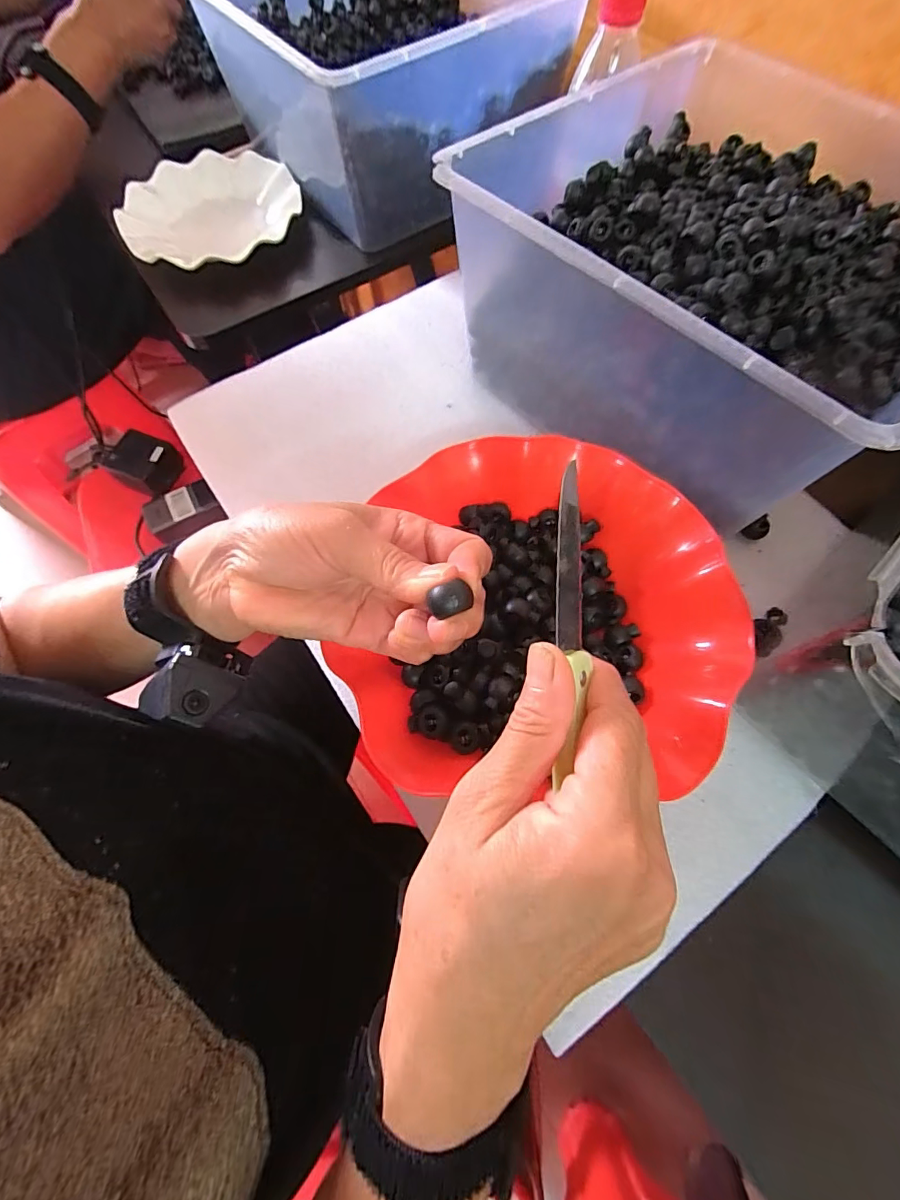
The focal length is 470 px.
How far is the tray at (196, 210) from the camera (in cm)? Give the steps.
Edges: (114, 222), (301, 194)
Physical span: about 19.9 cm
Span in the image = sqrt((301 - 114)^2 + (222 - 194)^2) = 189 px
Depth = focal length * physical span / span in the image = 470 * 19.9 / 189 = 49.5 cm
